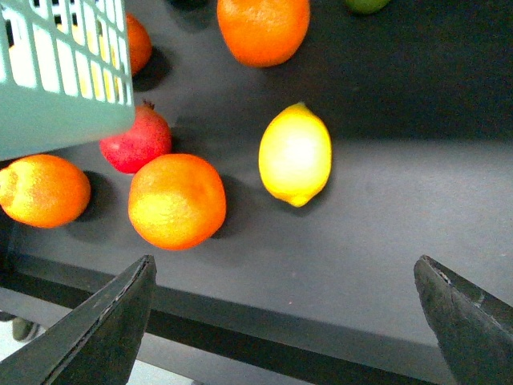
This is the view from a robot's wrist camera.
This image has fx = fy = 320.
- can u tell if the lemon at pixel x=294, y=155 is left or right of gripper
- Relative to the end effector, the lemon at pixel x=294, y=155 falls on the right.
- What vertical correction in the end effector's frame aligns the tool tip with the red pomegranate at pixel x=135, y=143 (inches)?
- In gripper coordinates, the vertical correction needed to align with the red pomegranate at pixel x=135, y=143 is 1.9 inches down.
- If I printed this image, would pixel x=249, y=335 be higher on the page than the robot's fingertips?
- No.
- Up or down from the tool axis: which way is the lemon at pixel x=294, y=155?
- In the gripper's frame, pointing straight at the lemon at pixel x=294, y=155 requires the gripper to move down.
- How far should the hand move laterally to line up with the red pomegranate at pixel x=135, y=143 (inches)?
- Seen from the wrist camera, the red pomegranate at pixel x=135, y=143 is offset from the fingertips by 5.3 inches to the left.
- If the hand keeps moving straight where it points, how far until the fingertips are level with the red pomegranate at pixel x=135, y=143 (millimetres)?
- Along the tool axis, the red pomegranate at pixel x=135, y=143 sits beyond the tool tip by 237 millimetres.
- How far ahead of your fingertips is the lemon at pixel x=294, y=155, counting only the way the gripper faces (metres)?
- The remaining forward travel before the fingers are even with the lemon at pixel x=294, y=155 is 0.176 metres.
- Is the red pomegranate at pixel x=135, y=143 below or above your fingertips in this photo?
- The red pomegranate at pixel x=135, y=143 appears above the fingertips in the photo.
